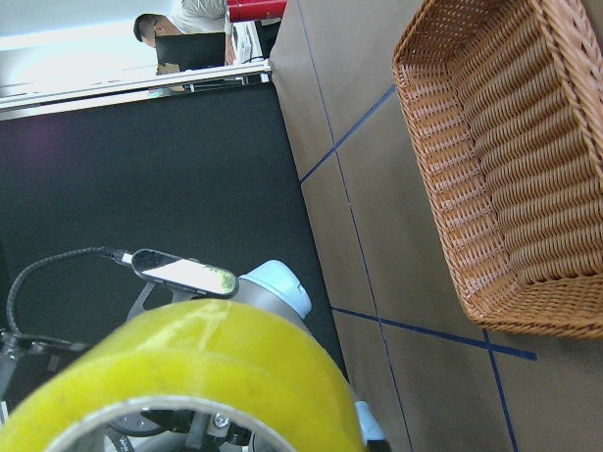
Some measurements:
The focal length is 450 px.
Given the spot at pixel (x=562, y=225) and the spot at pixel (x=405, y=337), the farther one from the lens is the spot at pixel (x=405, y=337).
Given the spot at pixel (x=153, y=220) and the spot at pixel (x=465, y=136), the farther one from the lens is the spot at pixel (x=153, y=220).
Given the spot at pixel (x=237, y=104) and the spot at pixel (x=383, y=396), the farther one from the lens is the spot at pixel (x=237, y=104).
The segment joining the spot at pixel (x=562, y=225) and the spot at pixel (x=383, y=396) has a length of 783 mm.
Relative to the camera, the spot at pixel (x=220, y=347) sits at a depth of 107 mm.
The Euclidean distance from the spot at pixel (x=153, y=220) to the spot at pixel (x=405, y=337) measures 815 mm.
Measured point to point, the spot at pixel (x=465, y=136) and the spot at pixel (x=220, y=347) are 494 mm apart.
